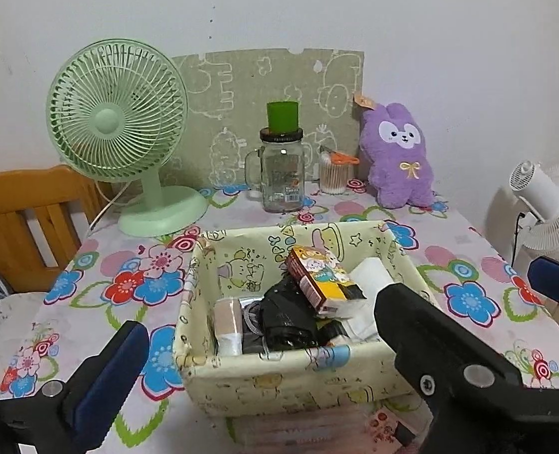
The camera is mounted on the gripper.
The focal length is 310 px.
Does the surface at column 165, row 379 appear closer to the camera than the surface at column 412, row 68 in this picture?
A: No
B: Yes
Answer:
B
Report the depth value at the surface at column 399, row 314.
A: 8.0 cm
B: 12.8 cm
Answer:
A
Taking the surface at column 100, row 187 as the closer one, how much farther is the surface at column 508, row 155?
A: 9.5 cm
B: 4.8 cm
Answer:
A
